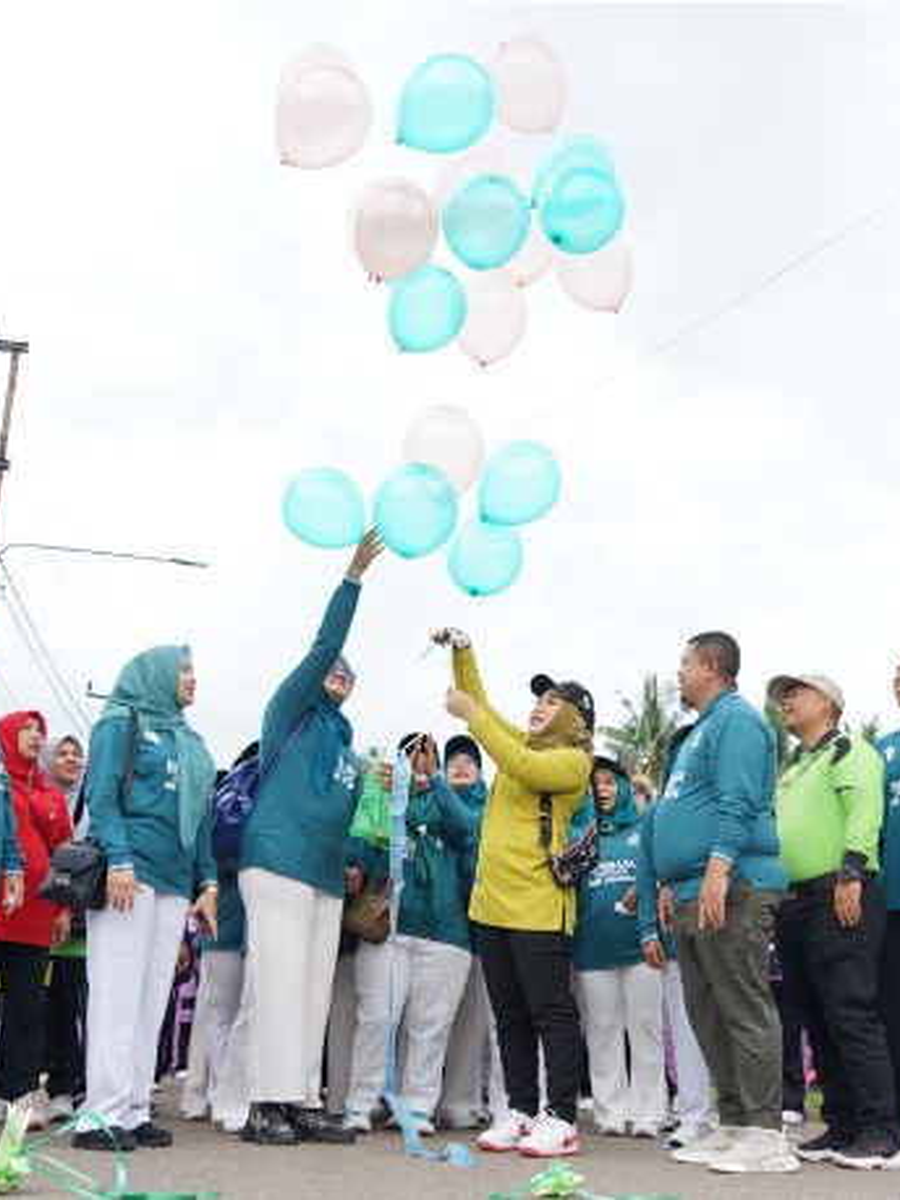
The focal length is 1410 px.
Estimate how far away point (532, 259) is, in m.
7.094
